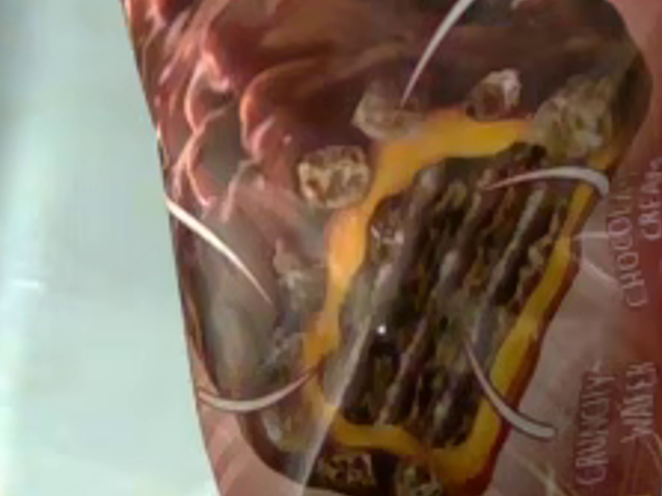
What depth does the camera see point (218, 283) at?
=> 2.8 inches
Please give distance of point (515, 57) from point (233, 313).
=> 1.1 inches
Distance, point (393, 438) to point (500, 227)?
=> 0.7 inches
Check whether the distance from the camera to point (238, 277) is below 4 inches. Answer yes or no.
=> yes
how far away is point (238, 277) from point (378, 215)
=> 0.4 inches
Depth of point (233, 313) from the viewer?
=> 2.8 inches
